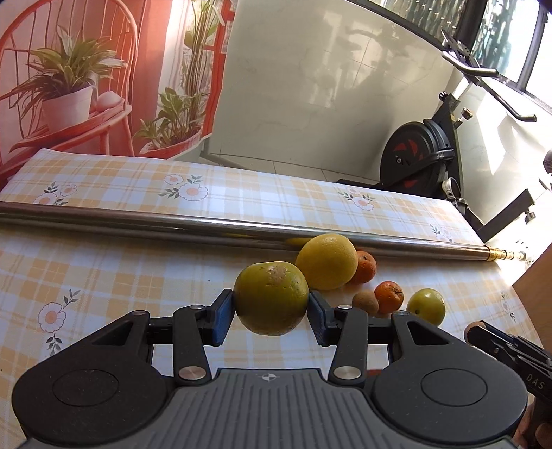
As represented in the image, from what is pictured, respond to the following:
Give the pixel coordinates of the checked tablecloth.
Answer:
[98,276]

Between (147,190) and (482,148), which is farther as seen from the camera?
(482,148)

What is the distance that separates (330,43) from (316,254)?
1245mm

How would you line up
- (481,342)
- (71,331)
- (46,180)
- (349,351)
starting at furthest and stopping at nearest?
(46,180) > (481,342) > (71,331) > (349,351)

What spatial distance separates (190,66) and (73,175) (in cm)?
65.6

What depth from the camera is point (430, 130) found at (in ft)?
3.405

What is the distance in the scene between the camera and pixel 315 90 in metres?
1.216

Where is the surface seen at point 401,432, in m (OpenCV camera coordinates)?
(0.027, 0.044, 0.038)

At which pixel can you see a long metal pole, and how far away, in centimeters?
(203, 227), 25.8 centimeters

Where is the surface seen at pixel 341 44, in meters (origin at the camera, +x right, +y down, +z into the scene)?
(0.330, -0.896, 1.061)

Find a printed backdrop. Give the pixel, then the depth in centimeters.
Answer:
(81, 83), 40.9 centimeters

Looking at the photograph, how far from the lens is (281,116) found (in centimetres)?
128.3

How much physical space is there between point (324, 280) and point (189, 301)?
0.419 feet

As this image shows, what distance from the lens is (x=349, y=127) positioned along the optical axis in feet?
4.536

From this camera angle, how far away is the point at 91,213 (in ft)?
0.743

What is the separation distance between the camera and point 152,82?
64.1 centimetres

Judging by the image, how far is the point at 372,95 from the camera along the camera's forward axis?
4.150 ft

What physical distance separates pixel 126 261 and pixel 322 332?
0.693 ft

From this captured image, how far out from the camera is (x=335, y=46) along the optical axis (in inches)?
41.93

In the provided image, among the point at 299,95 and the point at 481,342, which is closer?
the point at 481,342

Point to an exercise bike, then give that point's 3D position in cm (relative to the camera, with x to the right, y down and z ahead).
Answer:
[414,154], at (68.1, -34.8, 113.5)
